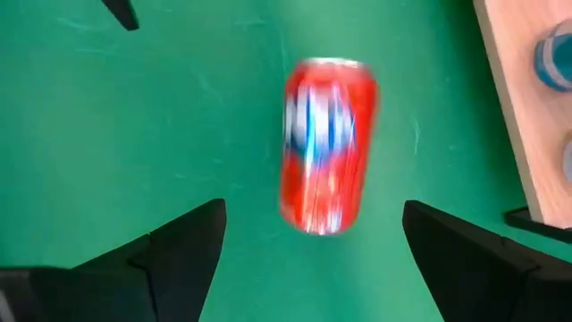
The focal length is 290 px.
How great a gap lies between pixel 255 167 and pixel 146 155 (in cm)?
10.7

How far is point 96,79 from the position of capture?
28.2 cm

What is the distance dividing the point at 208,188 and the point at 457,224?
0.229 meters

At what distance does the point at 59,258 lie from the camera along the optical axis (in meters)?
0.282

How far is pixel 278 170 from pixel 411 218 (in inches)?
7.06

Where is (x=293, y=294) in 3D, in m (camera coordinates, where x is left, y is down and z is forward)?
(-0.004, 0.124, 0.268)

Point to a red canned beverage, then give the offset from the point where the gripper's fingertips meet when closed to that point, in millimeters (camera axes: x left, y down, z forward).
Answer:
(326, 142), offset (-11, -29, 55)

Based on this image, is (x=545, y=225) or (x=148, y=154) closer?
(x=545, y=225)

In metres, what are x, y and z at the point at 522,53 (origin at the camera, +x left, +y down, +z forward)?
(-0.177, -0.082, 0.217)

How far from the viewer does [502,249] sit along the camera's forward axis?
0.219 feet

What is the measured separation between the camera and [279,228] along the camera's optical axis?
10.65 inches

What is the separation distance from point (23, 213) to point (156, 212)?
138 millimetres

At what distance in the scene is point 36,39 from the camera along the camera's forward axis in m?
0.285

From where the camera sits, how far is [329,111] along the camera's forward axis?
0.162 metres

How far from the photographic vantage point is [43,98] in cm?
28.4

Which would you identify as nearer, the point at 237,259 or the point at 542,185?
the point at 542,185

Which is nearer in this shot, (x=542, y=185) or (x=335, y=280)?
(x=542, y=185)

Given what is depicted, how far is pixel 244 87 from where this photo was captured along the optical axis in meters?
0.274
